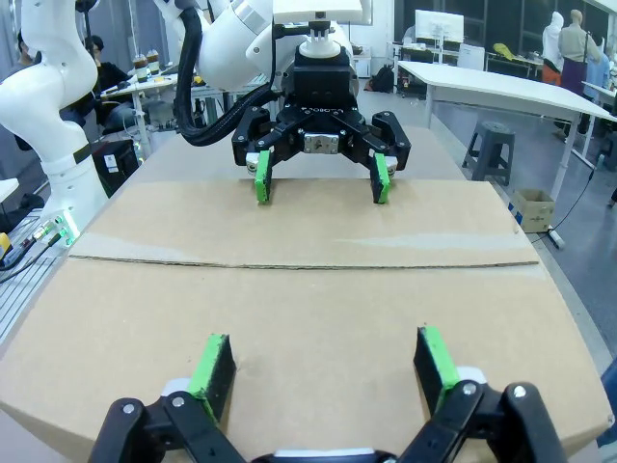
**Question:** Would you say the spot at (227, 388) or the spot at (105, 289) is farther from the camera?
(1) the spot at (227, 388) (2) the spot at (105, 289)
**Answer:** 2

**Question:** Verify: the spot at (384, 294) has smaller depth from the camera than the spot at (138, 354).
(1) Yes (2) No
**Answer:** 2

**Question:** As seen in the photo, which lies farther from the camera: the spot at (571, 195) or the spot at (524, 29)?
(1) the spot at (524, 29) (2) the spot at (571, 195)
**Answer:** 1

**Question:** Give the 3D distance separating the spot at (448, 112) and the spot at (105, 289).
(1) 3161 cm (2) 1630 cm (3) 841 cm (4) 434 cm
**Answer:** 4

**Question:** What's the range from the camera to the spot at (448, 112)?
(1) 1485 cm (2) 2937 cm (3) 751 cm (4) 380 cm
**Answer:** 4

